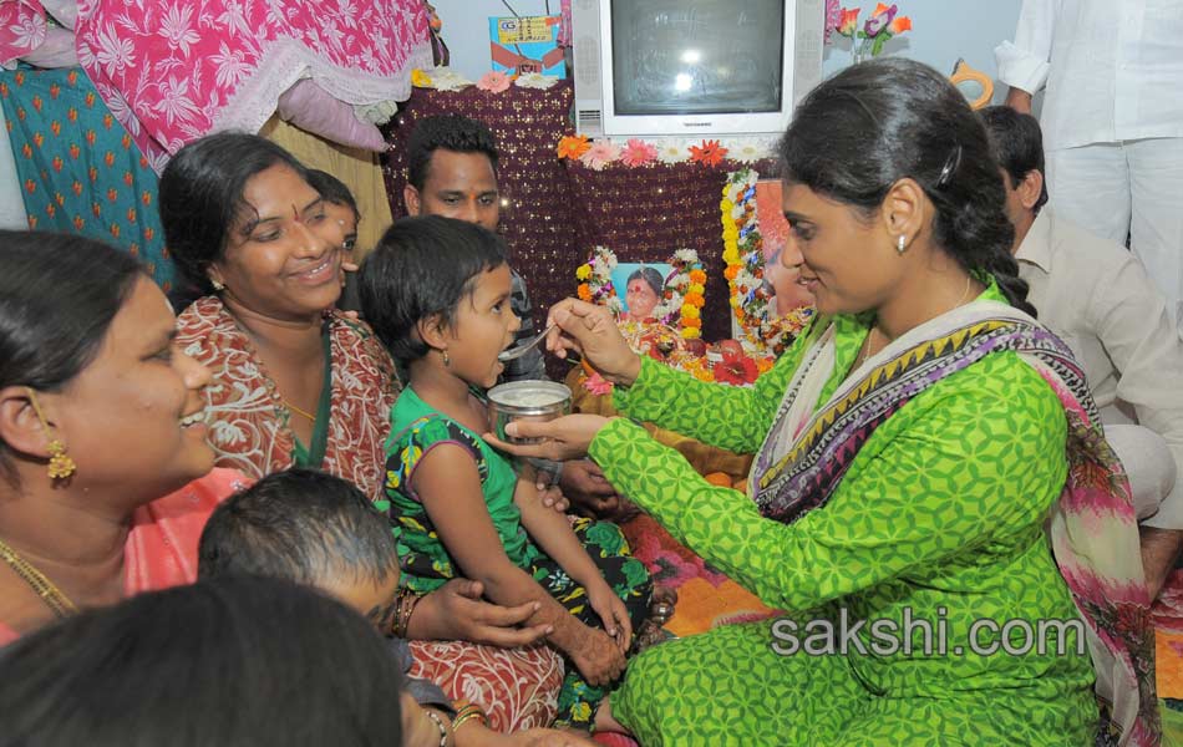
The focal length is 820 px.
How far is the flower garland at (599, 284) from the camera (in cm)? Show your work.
Edge pixels: (605, 247), (612, 313)
True size ≈ 34.0 cm
Size in pixels = √((612 - 605)² + (313 - 247)²) = 66 px
Distance from the camera = focal length × true size / size in pixels = 820 × 34.0 / 66 = 422.4 cm
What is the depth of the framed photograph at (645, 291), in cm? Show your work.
Edge pixels: (611, 274), (669, 274)
True size ≈ 30.1 cm
Size in pixels = 669 - 611 = 58 px
Distance from the camera = focal length × true size / size in pixels = 820 × 30.1 / 58 = 425.6 cm
